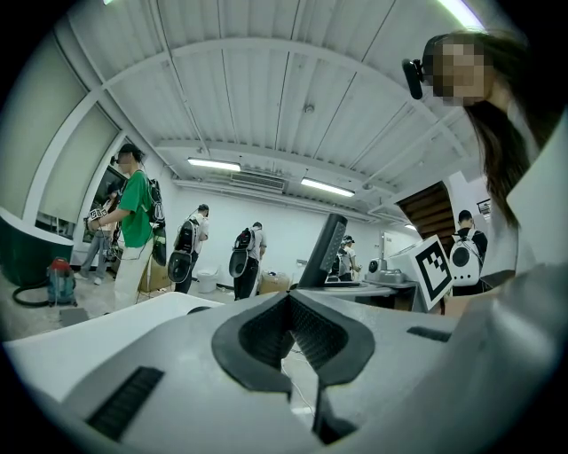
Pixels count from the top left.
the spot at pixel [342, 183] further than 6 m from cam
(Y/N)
N
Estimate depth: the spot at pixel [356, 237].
Roughly 4.00 m.
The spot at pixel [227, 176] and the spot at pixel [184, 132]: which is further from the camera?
The spot at pixel [227, 176].
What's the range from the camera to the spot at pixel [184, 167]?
Roughly 3.08 m.
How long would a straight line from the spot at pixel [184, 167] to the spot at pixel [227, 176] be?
~1.34 m
